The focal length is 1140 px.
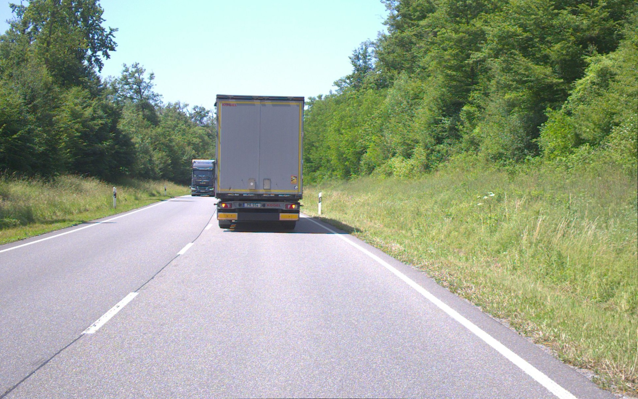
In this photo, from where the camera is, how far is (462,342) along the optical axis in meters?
10.9

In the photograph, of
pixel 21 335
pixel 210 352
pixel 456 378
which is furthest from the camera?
pixel 21 335

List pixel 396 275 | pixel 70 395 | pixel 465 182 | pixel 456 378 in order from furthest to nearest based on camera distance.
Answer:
1. pixel 465 182
2. pixel 396 275
3. pixel 456 378
4. pixel 70 395

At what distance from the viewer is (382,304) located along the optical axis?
1420 cm

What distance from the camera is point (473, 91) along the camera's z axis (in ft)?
218

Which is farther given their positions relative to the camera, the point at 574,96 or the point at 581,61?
the point at 574,96

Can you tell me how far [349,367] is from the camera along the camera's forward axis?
9.38m

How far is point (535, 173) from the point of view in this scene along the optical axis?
40.6 metres

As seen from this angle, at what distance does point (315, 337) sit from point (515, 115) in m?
39.4

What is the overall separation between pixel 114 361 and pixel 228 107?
75.8 feet

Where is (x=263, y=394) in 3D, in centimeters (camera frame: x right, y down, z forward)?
(-39, 142, 819)

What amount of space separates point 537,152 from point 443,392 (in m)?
36.4

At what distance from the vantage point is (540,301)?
14.5m

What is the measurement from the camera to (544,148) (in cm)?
4381

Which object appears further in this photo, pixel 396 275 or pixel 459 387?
pixel 396 275

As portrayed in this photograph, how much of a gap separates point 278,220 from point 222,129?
3.21 meters

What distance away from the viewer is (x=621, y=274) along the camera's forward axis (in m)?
15.0

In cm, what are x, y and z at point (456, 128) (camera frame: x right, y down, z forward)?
(808, -384, 6614)

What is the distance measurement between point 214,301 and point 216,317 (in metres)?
1.58

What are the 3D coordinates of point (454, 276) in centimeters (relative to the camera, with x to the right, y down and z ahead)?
(217, 127, 1793)

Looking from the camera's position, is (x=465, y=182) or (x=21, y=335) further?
(x=465, y=182)

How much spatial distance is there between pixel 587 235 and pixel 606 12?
2147 centimetres

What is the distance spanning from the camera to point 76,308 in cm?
1359
